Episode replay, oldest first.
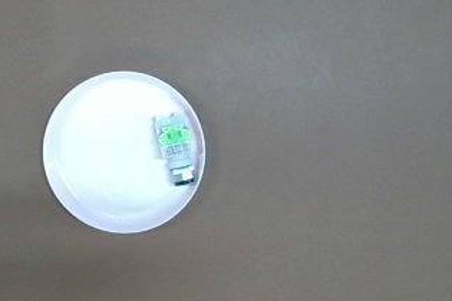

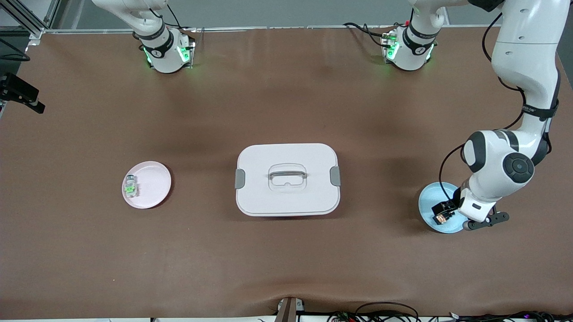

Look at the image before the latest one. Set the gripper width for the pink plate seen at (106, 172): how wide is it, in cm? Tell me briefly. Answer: To fit around the pink plate seen at (106, 172), the fingers should spread 18.5 cm.
